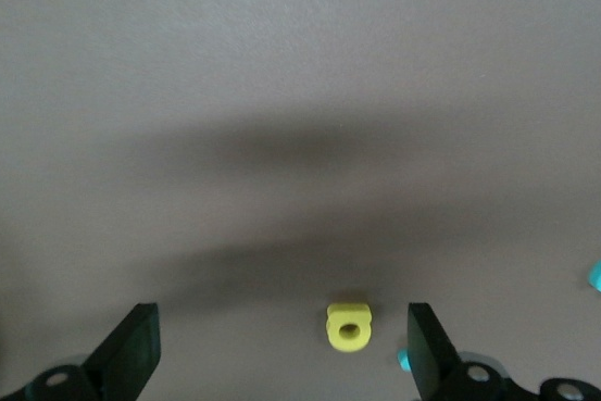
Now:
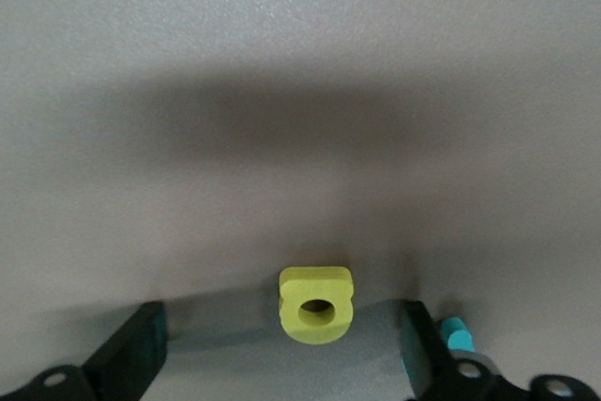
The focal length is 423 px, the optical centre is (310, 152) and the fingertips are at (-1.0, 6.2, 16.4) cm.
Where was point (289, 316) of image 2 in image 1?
[333, 334]
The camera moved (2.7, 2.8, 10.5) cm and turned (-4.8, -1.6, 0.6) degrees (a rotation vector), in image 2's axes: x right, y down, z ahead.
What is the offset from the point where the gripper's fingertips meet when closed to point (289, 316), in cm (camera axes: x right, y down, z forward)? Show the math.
Match in image 1: (333, 334)
Lens distortion: small
With the camera's turn undone = (333, 334) rotated by (4.8, 1.6, -0.6) degrees = (346, 293)
Disparity in x = 346 - 289 = 57 px
Pixels from centre = 346 - 310 = 36 px
Depth = (focal length * move right - pixels from centre * move ahead) / disparity = (423 * 2.7 - 36 * 10.5) / 57 = (1142.1 - 378) / 57 = 764.1 / 57 = 13.4 cm
Right of the camera = (x - centre x) * depth / focal length = (289 - 310) * 13.4 / 423 = -0.7 cm
Down from the camera = (y - centre y) * depth / focal length = (316 - 152) * 13.4 / 423 = 5.2 cm
From the fingertips = (right, down, depth) - fingertips = (-0.7, 5.2, 13.4) - (-1.0, 6.2, 16.4) = (0.3, -1.0, -3.0) cm
Between the fingers? maybe
